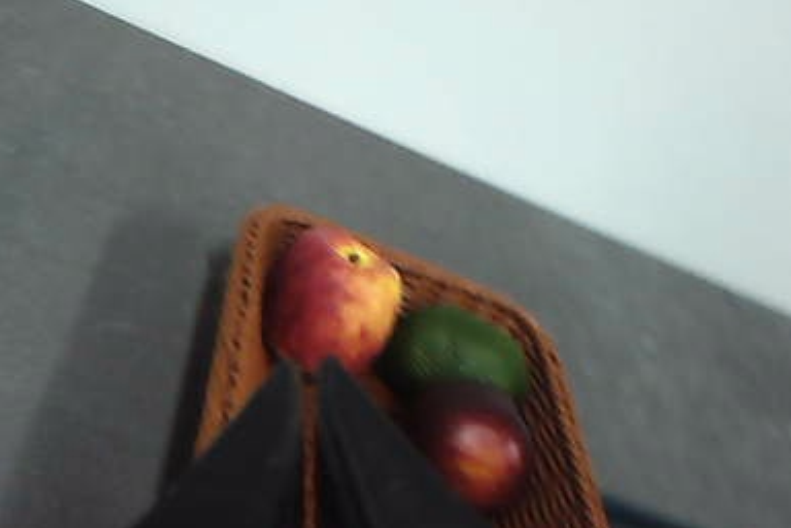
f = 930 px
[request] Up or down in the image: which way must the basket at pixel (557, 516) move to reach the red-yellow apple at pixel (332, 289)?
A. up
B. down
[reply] A.
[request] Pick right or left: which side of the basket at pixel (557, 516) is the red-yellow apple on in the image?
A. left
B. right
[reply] A.
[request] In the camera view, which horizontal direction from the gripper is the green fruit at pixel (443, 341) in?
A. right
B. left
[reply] A.
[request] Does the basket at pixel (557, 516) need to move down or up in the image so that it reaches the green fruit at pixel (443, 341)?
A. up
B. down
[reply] A.
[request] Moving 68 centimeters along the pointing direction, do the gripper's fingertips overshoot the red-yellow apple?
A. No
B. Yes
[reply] B.
